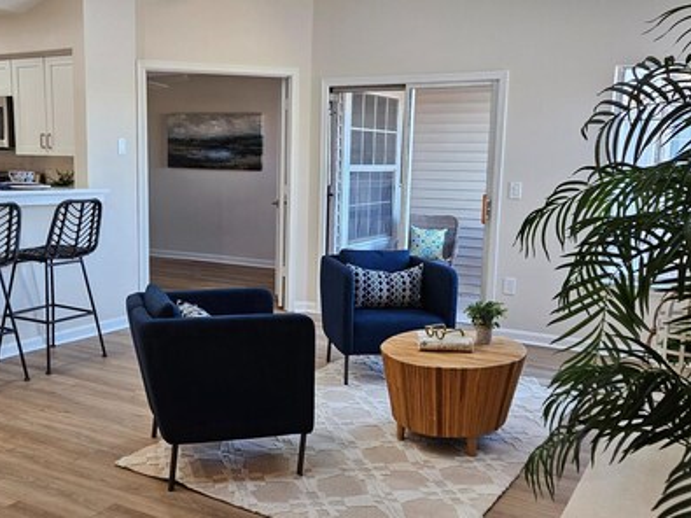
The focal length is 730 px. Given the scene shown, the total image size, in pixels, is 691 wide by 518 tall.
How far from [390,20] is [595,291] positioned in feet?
14.7

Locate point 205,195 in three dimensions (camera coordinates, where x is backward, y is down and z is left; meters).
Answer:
(-8.96, -0.80, 1.75)

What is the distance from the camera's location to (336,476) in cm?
307

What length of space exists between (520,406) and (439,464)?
988mm

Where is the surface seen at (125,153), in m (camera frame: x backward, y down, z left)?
(-5.36, -0.80, 1.66)

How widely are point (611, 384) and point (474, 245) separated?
18.4 feet

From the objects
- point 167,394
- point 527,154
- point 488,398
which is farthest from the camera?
point 527,154

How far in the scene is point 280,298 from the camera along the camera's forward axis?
639 centimetres

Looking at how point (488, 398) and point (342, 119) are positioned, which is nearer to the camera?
point (488, 398)

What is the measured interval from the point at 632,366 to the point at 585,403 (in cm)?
13

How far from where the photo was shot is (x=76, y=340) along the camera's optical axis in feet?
16.9

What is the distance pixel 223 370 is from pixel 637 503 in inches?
58.9

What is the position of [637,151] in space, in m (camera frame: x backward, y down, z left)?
(-1.67, -0.24, -0.64)

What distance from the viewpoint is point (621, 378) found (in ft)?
5.06

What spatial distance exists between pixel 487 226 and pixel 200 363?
10.6 ft

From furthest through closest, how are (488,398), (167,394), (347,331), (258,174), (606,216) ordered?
(258,174)
(347,331)
(488,398)
(167,394)
(606,216)

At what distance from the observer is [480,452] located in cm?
341

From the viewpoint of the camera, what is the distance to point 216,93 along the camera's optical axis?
28.2 feet

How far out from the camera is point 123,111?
17.4 ft

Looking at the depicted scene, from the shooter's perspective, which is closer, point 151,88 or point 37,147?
point 37,147

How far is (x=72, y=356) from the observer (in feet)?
15.6

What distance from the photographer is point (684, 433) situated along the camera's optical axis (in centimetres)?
145

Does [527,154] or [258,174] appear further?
[258,174]
